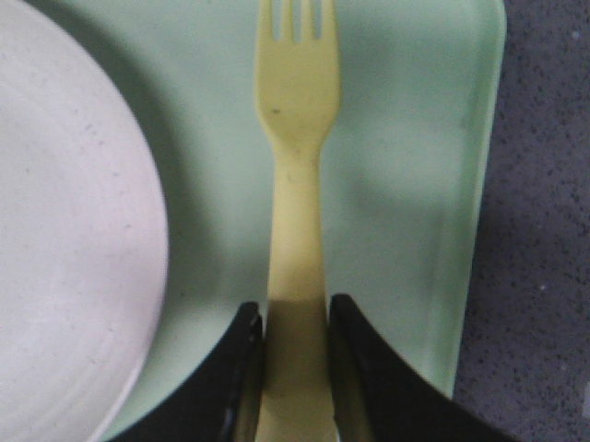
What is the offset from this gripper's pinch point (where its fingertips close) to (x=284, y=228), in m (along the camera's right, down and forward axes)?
(-0.005, -0.027, 0.006)

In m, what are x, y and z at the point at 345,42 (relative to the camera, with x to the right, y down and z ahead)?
(0.022, -0.069, 0.188)

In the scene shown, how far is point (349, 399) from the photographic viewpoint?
71 mm

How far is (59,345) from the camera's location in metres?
0.175

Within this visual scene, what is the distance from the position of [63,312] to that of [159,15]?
12.2 cm

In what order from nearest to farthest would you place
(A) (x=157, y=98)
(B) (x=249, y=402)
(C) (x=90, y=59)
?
1. (B) (x=249, y=402)
2. (C) (x=90, y=59)
3. (A) (x=157, y=98)

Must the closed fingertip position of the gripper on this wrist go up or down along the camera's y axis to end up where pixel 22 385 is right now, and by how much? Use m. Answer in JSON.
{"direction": "down", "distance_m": 0.034}

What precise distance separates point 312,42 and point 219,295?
0.102m

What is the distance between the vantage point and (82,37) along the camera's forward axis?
0.585 ft

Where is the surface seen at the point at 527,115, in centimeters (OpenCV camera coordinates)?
(10.2, -4.1, 19.8)

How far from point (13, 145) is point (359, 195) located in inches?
5.35

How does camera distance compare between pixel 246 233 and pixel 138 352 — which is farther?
pixel 246 233

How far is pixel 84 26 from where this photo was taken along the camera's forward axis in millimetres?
178

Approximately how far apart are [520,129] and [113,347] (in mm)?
187

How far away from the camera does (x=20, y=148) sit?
174 millimetres

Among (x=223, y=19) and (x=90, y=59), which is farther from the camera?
(x=223, y=19)

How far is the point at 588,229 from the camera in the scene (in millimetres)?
199

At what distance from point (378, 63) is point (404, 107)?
0.021 meters

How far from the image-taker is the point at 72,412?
0.541 feet

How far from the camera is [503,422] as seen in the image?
7.63 inches

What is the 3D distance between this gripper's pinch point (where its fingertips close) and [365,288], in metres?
0.076

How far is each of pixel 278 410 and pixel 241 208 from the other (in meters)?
0.099

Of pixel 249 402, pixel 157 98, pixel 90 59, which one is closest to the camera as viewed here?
pixel 249 402

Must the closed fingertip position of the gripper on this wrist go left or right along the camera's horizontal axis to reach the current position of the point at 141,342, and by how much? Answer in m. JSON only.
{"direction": "left", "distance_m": 0.055}

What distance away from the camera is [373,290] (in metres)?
0.188

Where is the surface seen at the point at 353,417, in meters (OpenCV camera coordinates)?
(0.009, 0.030, 0.066)

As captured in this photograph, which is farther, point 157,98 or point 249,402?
point 157,98
